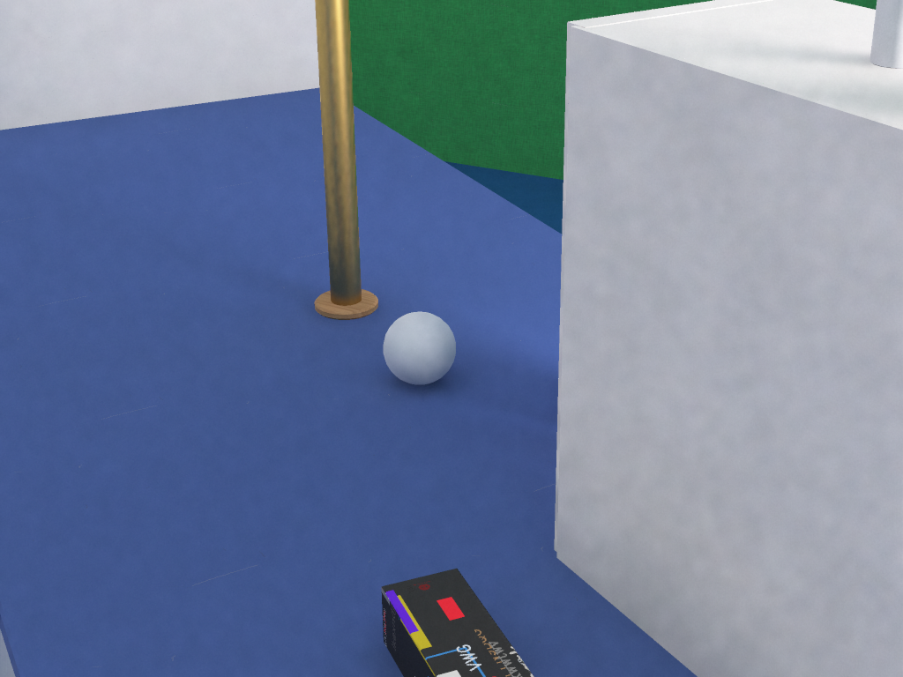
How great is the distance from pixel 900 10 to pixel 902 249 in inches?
5.07

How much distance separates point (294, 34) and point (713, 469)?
1.292 meters

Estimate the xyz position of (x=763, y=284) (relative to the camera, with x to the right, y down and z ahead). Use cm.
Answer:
(14.3, -2.5, 62.5)

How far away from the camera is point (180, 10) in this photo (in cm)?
175.9

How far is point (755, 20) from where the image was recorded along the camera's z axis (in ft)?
2.350

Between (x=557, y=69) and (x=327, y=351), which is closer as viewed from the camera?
(x=327, y=351)

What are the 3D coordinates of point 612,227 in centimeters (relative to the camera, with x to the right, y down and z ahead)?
(8.5, -5.8, 71.8)

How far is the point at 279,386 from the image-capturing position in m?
1.065

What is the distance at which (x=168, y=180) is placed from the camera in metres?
1.528

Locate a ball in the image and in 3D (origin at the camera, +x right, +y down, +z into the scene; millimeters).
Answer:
(419, 348), at (-24, 8, 1031)

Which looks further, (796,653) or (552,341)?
(552,341)

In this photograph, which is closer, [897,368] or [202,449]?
[897,368]

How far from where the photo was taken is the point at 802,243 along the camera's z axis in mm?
597

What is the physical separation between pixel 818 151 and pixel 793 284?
0.209 feet

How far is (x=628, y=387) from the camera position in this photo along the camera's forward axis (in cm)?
73.9

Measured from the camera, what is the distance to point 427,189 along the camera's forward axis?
1.491 metres

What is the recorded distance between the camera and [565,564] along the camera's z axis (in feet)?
2.761

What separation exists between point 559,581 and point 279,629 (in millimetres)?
170
